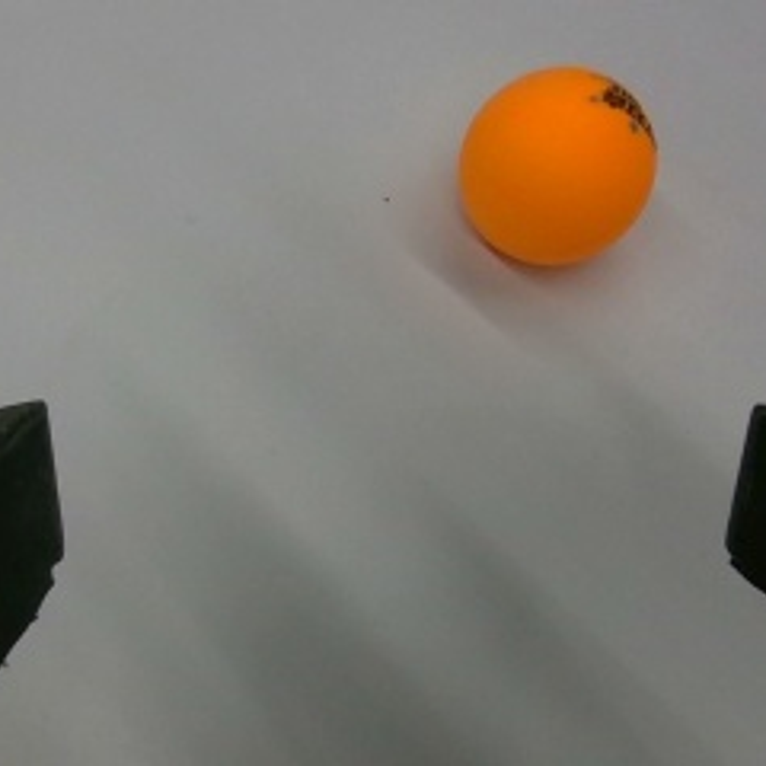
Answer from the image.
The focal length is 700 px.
### What is the depth value of the orange ball?
5.1 inches

### Quick one: is the orange ball under 2 inches wide? Return a boolean.
true

